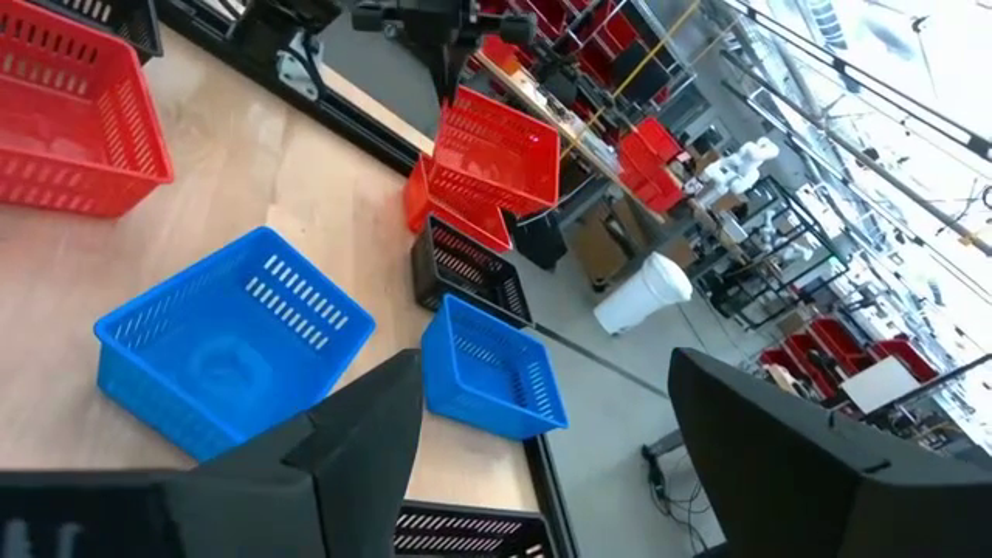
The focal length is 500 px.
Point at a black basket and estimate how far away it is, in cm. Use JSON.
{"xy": [459, 268], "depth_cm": 64.3}
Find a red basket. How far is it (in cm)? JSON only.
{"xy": [493, 168], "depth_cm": 72.9}
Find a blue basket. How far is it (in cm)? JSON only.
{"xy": [233, 346], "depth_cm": 35.4}
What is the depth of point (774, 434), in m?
0.072
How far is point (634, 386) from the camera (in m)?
3.167
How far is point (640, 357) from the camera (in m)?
3.578
